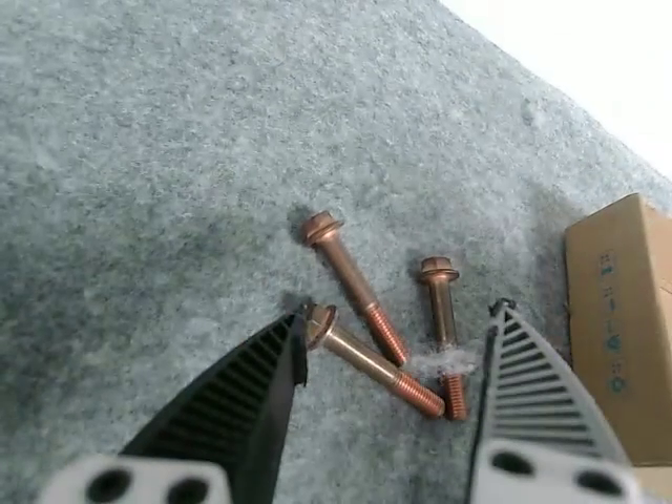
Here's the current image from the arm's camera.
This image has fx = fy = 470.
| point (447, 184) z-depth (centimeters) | 30.1 |
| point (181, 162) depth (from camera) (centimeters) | 21.3 |
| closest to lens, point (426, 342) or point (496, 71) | point (426, 342) |
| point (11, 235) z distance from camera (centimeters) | 16.5 |
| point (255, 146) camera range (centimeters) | 23.9 |
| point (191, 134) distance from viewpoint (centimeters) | 22.3 |
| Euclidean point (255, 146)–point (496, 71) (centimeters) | 26.0 |
